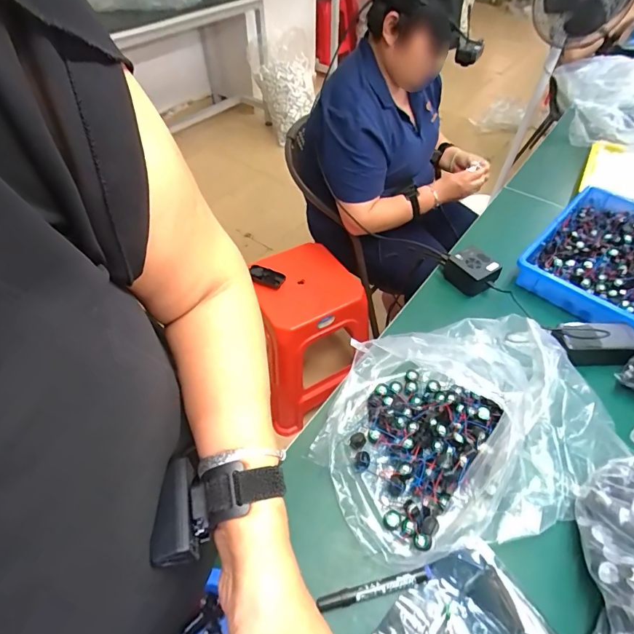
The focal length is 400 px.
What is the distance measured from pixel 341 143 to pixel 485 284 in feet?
1.644

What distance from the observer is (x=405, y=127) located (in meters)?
1.095

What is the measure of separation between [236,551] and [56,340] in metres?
0.174

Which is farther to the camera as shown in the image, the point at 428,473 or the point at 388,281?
the point at 388,281

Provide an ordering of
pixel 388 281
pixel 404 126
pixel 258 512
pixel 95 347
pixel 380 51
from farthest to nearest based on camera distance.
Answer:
1. pixel 388 281
2. pixel 404 126
3. pixel 380 51
4. pixel 258 512
5. pixel 95 347

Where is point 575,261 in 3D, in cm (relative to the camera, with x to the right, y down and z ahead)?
(51.9, -11.1, 81.1)

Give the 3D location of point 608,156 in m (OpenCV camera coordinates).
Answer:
(0.855, -0.472, 1.186)

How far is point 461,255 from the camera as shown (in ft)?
2.574

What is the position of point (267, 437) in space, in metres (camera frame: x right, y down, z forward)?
(-0.037, 0.089, 0.300)

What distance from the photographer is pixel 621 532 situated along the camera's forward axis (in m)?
0.433

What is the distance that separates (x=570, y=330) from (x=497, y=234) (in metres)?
0.644

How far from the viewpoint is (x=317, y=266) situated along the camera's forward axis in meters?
1.229

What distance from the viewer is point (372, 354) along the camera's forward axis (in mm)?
594

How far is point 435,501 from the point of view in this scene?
1.665 feet

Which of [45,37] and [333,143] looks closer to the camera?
[45,37]

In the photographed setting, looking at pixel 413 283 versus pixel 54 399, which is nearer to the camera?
pixel 54 399

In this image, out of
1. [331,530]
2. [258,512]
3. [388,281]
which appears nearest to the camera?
[258,512]

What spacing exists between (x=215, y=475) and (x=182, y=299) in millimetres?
125

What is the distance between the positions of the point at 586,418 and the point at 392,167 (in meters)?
0.819

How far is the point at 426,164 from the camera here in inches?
45.69

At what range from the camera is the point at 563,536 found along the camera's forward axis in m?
0.511

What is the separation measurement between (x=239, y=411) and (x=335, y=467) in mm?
294

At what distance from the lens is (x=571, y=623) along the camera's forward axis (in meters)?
0.460
